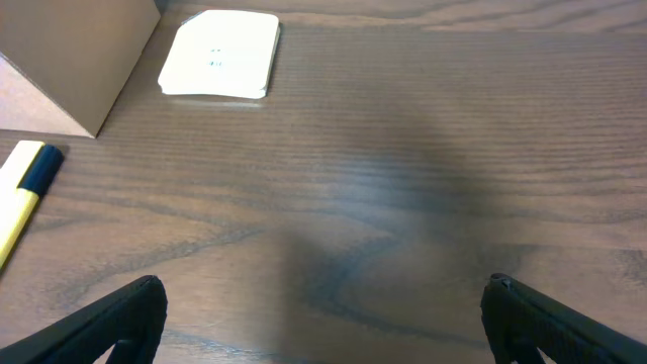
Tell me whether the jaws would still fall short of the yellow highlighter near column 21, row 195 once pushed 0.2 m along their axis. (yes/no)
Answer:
no
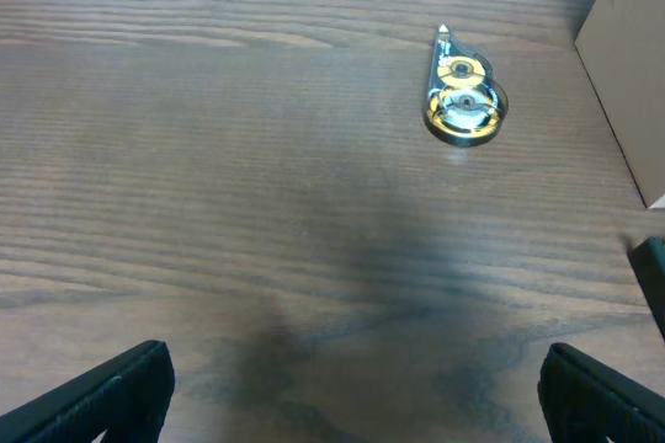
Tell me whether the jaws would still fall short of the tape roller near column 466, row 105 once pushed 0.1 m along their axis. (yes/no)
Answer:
yes
